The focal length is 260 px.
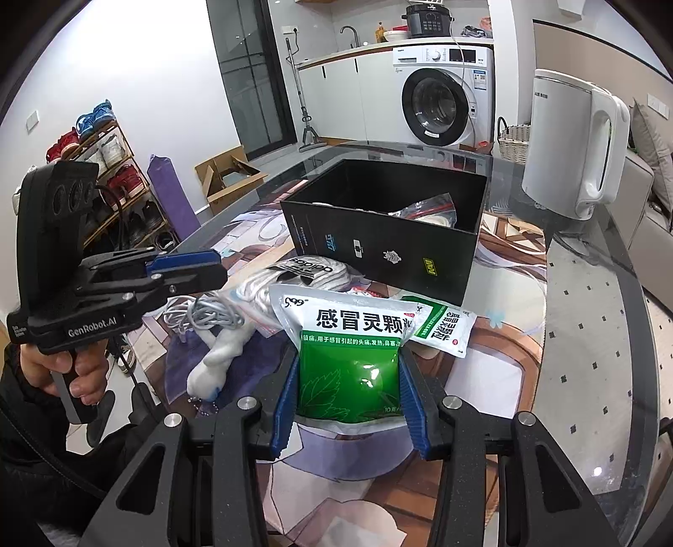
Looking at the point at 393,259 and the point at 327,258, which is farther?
the point at 327,258

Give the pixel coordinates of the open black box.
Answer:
(442, 274)

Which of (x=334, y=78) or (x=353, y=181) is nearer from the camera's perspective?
(x=353, y=181)

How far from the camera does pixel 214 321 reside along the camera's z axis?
179 mm

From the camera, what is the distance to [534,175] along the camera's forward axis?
0.307 meters

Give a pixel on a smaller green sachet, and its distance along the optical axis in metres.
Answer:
(445, 328), 0.154 metres

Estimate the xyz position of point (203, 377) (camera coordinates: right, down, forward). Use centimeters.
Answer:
(-10.9, 6.4, 16.4)

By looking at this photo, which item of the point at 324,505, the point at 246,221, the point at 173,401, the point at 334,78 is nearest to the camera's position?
the point at 324,505

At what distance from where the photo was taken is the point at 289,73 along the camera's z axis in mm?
1702

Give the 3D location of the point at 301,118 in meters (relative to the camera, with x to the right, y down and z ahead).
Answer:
(-0.452, -1.656, 2.032)

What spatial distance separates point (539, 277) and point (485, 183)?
0.111m

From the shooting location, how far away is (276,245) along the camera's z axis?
31.0 cm

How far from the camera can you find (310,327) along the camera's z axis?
4.34 inches

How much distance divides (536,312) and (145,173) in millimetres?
1722

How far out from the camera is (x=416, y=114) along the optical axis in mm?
1217

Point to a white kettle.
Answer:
(572,147)

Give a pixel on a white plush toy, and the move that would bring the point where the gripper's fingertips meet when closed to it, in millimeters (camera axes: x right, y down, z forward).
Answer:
[219, 358], offset (-97, 13, 41)

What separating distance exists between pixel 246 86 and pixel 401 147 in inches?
80.11

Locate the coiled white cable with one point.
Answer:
[202, 316]

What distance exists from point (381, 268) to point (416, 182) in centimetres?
12.0

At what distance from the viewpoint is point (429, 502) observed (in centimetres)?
11.0

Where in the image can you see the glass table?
(597,336)

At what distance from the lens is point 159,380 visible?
19.2 cm
